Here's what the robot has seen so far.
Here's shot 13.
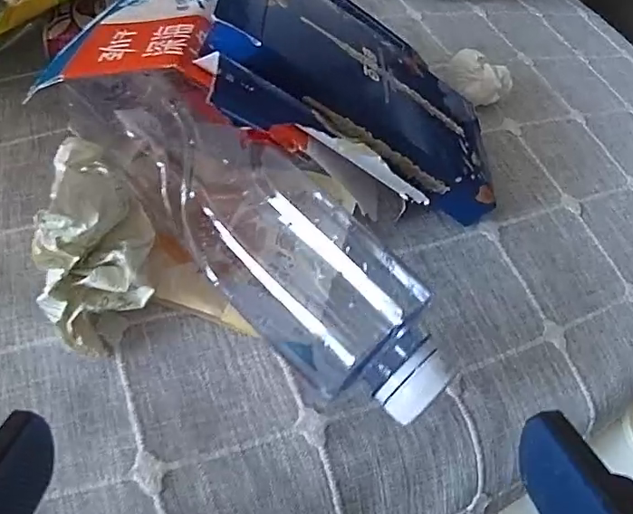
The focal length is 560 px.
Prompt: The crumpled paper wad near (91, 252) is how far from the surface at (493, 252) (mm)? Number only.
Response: 206

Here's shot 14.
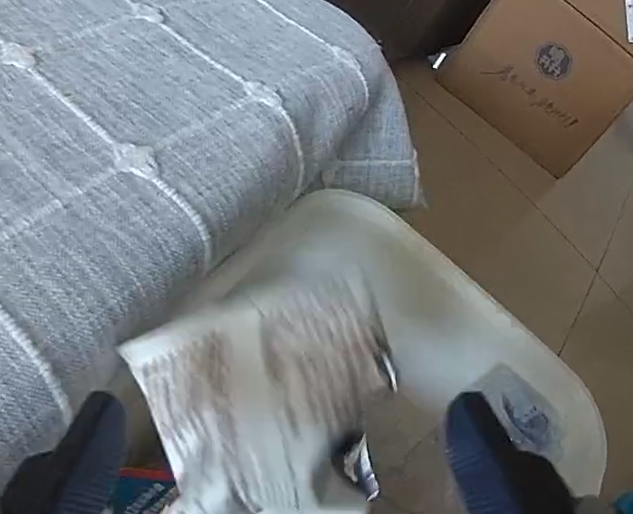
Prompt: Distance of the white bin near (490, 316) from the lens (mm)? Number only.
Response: 293

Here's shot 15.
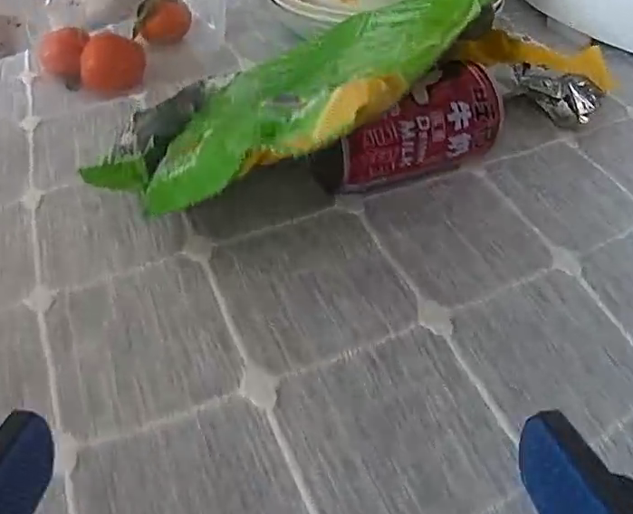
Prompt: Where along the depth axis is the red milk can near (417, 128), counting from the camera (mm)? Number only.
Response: 225

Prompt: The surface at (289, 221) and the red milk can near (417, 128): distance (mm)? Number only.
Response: 67

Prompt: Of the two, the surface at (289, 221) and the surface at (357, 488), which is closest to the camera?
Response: surface at (357, 488)

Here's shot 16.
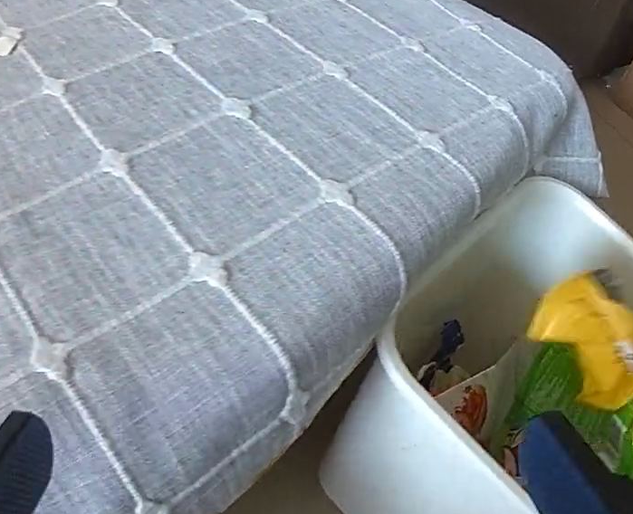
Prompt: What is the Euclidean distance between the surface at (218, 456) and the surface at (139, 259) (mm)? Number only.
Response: 81

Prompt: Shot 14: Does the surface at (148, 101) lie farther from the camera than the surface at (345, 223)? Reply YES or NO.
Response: NO

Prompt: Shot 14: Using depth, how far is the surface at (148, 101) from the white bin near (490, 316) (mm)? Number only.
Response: 206

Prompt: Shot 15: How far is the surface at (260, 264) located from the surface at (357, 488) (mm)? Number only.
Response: 97

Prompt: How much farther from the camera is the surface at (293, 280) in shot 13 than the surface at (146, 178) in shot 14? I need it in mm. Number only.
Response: 30

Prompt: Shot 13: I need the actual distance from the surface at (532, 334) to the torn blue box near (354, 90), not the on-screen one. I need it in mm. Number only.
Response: 151

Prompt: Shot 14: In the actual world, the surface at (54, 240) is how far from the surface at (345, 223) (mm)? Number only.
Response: 175

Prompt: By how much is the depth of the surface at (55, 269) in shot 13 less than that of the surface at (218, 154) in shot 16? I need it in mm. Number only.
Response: 40

